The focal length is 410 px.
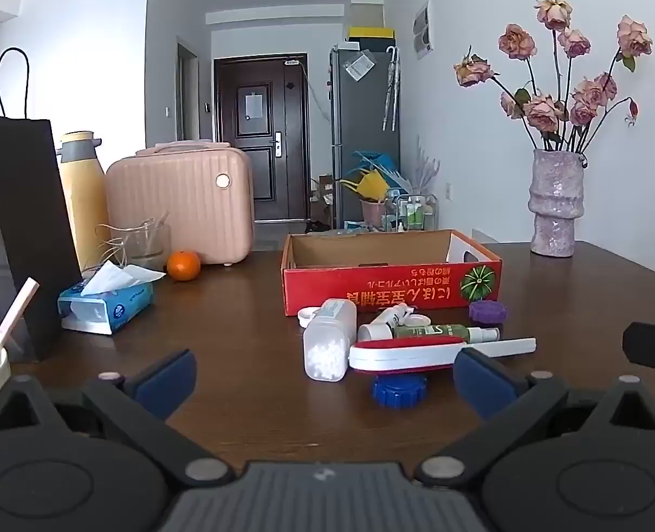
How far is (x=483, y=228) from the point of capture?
173.1 cm

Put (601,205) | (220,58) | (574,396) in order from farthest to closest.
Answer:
(220,58), (601,205), (574,396)

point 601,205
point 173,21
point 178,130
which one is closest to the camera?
point 601,205

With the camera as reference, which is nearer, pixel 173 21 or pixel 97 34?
pixel 97 34

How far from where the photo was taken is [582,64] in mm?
867

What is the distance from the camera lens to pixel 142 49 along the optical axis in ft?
8.126

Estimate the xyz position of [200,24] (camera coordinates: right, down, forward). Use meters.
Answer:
(-1.472, -2.787, 3.919)

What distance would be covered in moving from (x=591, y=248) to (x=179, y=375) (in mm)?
1054

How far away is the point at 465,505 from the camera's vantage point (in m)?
0.050

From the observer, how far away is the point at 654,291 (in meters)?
0.585

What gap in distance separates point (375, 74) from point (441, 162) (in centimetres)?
131.5

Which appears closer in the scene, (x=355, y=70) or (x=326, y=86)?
(x=355, y=70)

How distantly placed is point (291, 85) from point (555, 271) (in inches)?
182.76

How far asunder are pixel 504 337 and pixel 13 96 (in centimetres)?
381.7

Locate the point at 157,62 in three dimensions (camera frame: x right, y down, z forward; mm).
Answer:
(-1388, -1650, 2798)

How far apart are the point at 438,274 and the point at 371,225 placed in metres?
2.530

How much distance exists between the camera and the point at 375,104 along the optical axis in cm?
316.8

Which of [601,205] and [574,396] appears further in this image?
[601,205]

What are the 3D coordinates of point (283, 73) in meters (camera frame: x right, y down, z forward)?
(-0.554, -2.393, 4.624)

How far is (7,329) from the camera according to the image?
322 mm

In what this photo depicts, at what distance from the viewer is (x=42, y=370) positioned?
40.5cm

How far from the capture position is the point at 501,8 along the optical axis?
1.254 metres

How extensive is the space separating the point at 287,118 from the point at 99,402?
5.095 m
